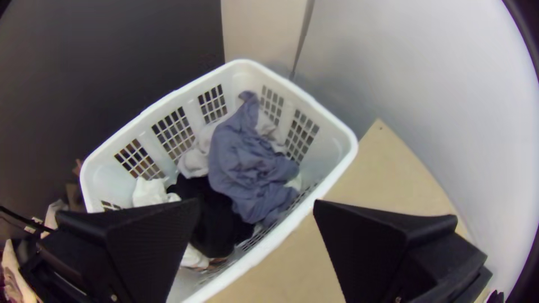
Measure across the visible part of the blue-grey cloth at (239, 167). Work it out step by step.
Real size ≈ 18.9 cm
Opposite edges: (210, 185), (272, 149)
Size in pixels = √((272 − 210)² + (185 − 149)²) = 72 px
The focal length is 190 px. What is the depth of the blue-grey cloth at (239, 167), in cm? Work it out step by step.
Depth = focal length × real size ÷ size in pixels = 190 × 18.9 ÷ 72 = 49.9 cm
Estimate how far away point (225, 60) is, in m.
1.128
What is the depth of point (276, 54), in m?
0.769
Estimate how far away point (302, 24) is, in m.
0.566
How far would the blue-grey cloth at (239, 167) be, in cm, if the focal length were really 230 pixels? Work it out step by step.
Depth = focal length × real size ÷ size in pixels = 230 × 18.9 ÷ 72 = 60.4 cm
